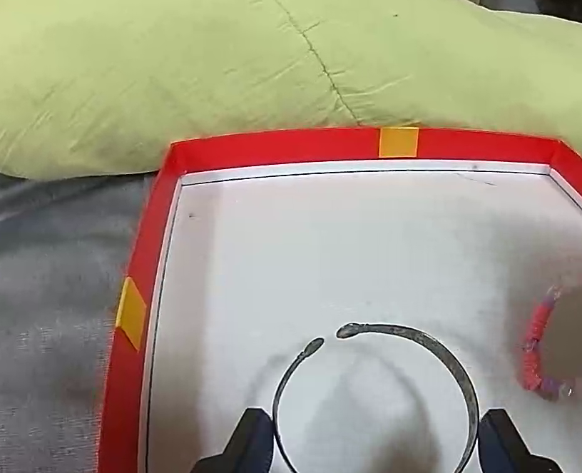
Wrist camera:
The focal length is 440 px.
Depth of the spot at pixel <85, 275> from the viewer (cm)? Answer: about 22.1cm
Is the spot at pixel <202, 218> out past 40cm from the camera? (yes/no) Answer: no
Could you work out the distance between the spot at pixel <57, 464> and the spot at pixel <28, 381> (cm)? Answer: about 4.8cm
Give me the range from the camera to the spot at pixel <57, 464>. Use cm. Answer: about 13.8cm
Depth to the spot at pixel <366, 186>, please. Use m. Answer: about 0.257m
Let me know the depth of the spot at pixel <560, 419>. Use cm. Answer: about 13.1cm
